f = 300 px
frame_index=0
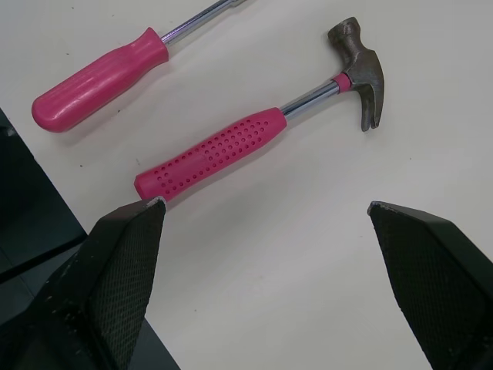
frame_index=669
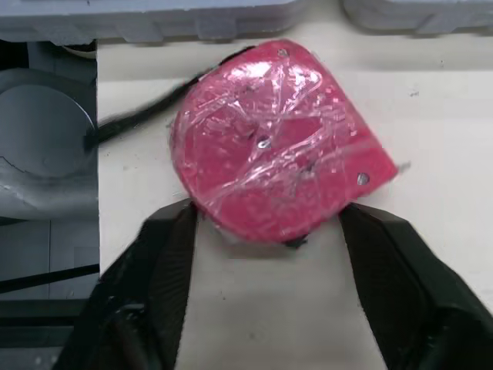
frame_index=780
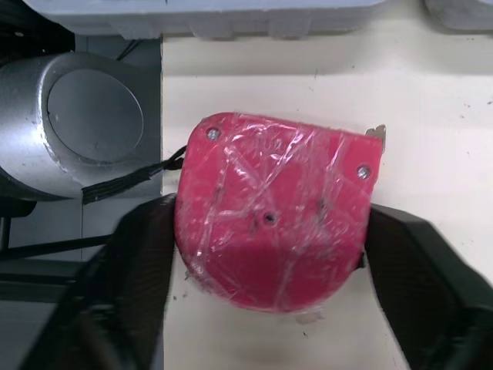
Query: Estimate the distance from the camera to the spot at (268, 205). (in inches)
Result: 3.4
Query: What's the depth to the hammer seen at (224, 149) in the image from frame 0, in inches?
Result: 7.3
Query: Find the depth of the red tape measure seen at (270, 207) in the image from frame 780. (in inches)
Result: 3.4
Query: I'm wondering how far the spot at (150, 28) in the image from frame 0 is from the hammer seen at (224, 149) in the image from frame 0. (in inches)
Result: 3.3
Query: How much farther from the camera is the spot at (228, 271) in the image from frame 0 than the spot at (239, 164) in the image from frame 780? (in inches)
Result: 4.3
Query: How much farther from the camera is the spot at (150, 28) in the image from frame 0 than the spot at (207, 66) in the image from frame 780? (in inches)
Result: 2.8
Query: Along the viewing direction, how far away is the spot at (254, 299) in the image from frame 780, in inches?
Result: 3.5
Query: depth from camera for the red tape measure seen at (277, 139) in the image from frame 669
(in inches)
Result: 3.4
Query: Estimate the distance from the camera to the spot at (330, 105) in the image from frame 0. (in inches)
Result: 8.0
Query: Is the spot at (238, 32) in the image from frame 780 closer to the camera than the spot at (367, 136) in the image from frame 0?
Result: Yep.
